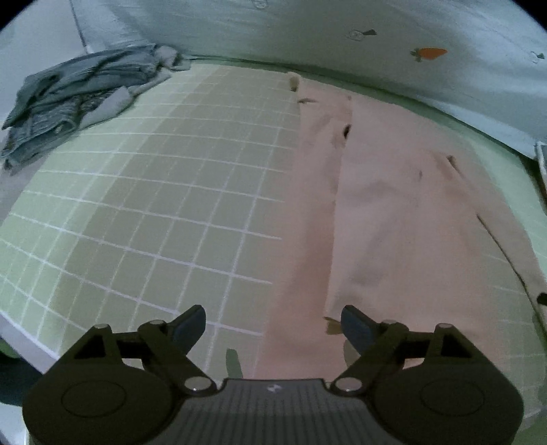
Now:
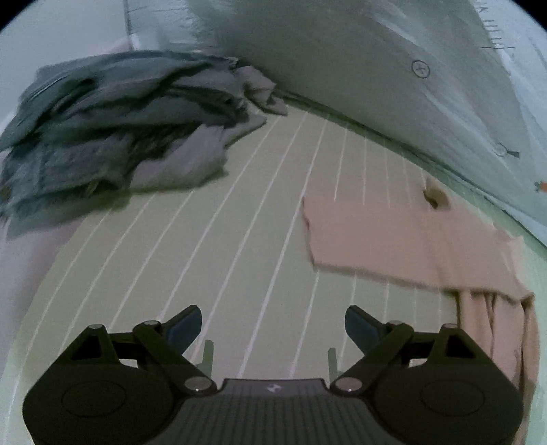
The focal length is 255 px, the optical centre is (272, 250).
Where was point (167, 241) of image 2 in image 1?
[94, 143]
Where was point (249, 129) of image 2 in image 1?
[156, 82]
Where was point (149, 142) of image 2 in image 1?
[90, 102]
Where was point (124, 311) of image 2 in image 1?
[66, 177]
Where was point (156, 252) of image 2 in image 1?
[87, 149]
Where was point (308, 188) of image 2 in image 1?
[183, 101]
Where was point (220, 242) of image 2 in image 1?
[121, 135]
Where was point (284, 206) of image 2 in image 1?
[163, 112]
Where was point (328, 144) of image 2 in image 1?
[211, 77]
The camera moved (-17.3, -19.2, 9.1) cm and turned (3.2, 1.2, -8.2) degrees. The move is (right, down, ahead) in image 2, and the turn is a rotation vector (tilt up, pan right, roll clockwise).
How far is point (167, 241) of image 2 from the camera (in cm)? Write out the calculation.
Same point in image 1: (94, 143)
Lens distortion: too large to triangulate
Depth by eye ~ 23.2 cm
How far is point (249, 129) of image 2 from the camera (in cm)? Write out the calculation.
Same point in image 1: (156, 82)
Lens distortion: too large to triangulate
Depth by eye ~ 34.3 cm
